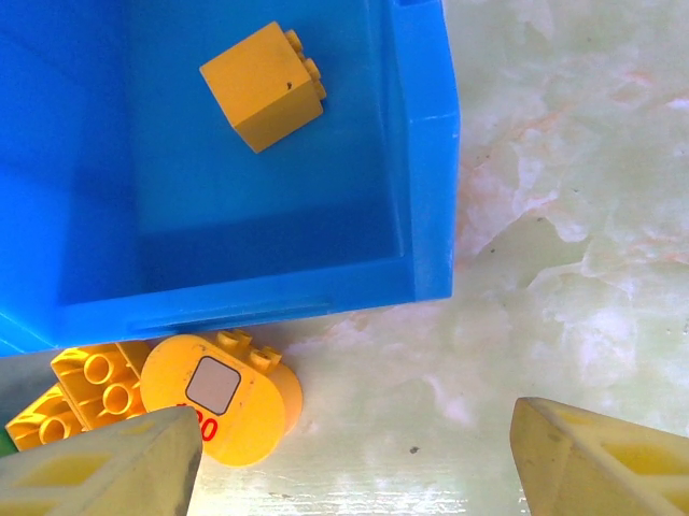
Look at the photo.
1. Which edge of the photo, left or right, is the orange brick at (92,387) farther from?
right
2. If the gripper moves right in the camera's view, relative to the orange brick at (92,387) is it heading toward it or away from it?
away from it
